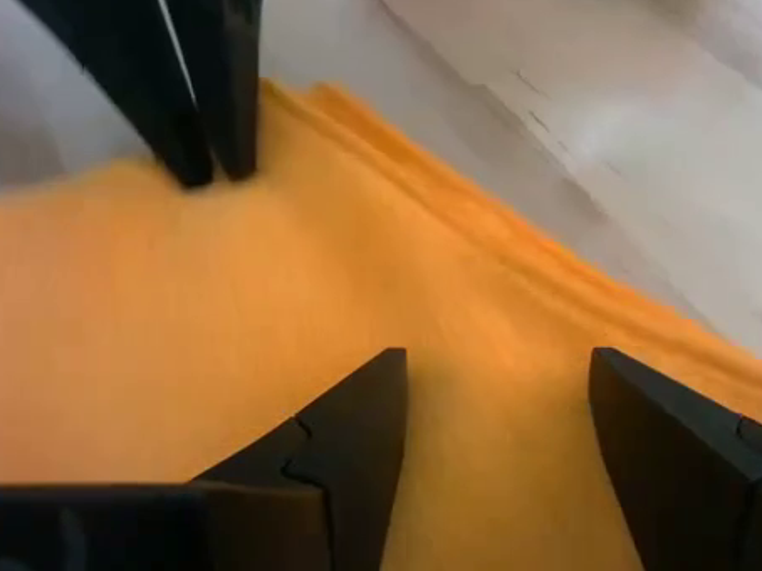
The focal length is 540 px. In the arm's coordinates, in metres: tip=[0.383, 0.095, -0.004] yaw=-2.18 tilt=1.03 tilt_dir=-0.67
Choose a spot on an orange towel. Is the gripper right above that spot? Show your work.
Orange towel: at (148, 314)
Going straight down, the gripper lands at: (499, 393)
Error right in the image ≈ -0.078 m
Error up in the image ≈ 0.014 m
Image right, in the arm's axes = (cos(yaw), sin(yaw)) = (cos(-2.18), sin(-2.18)) = (-0.572, -0.820)
Image up, in the arm's axes = (-sin(yaw), cos(yaw)) = (0.820, -0.572)
Move = error right × image right + error up × image up = -0.078 × (-0.572, -0.820) + 0.014 × (0.820, -0.572) = (0.056, 0.056) m
Goal = tip + move = (0.383, 0.095) + (0.056, 0.056) = (0.439, 0.151) m
Distance to move = √(0.056² + 0.056²) = 0.079 m
Lined up (within 0.02 m)? 0.079 ≥ 0.02, so no
